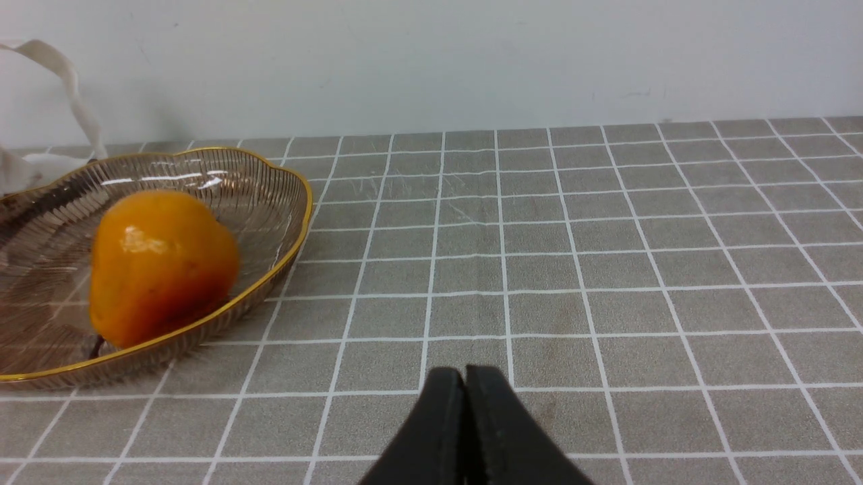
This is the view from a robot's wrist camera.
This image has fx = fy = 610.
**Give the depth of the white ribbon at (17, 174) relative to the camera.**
Close to 53.7 centimetres.

